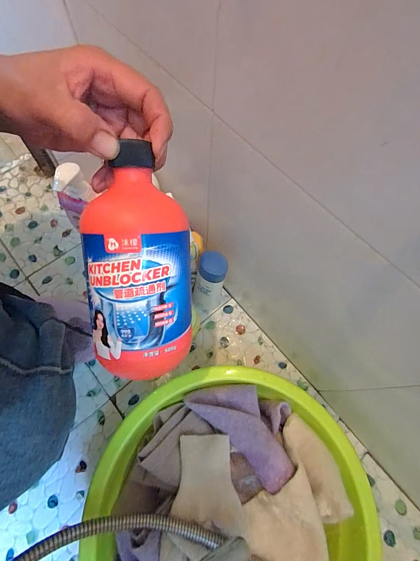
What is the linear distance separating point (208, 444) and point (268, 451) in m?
0.080

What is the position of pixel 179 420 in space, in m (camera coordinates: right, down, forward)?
(-0.043, 0.196, 0.394)

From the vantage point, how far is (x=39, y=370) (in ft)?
0.632

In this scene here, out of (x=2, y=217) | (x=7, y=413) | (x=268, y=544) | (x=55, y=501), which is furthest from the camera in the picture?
(x=2, y=217)

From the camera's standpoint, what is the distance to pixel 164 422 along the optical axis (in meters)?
0.395

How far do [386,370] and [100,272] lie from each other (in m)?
0.506

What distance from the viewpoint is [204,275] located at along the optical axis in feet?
1.389

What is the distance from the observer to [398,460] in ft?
1.583

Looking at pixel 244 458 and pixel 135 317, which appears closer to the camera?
pixel 135 317

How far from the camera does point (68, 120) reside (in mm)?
153

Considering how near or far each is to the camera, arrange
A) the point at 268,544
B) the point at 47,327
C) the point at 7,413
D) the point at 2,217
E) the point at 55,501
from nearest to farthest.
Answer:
the point at 7,413 < the point at 47,327 < the point at 268,544 < the point at 55,501 < the point at 2,217

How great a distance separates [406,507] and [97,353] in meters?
0.585

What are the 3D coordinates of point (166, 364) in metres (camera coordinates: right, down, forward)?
(-0.030, 0.058, 0.195)

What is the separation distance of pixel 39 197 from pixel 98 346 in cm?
59.0

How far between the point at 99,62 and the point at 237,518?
1.488 ft

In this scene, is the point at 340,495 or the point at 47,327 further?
the point at 340,495

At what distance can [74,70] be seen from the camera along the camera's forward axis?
0.549 feet

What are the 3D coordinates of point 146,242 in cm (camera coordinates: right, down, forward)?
(-3.7, -2.2, 16.6)

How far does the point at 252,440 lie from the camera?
1.172ft

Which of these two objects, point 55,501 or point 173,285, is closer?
point 173,285

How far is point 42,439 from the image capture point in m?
0.181

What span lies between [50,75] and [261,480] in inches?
17.69

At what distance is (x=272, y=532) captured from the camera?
334 mm
